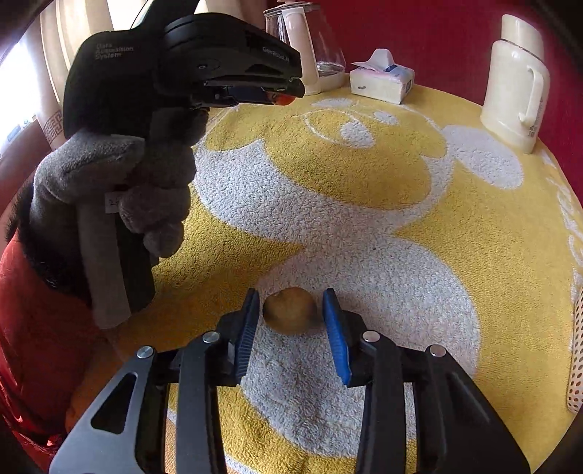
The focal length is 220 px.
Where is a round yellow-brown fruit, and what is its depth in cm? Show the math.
Location: (289, 312)
Opposite edges: (287, 287), (295, 335)
Size in pixels = √((295 - 287)² + (335 - 287)²) = 49 px
Real size ≈ 2.6 cm
Distance from the camera = focal length × real size / size in pixels = 220 × 2.6 / 49 = 11.7 cm
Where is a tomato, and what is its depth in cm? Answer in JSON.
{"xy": [284, 100], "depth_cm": 17.7}
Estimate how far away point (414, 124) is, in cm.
23.2
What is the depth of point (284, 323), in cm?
10.9
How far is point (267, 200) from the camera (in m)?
0.189
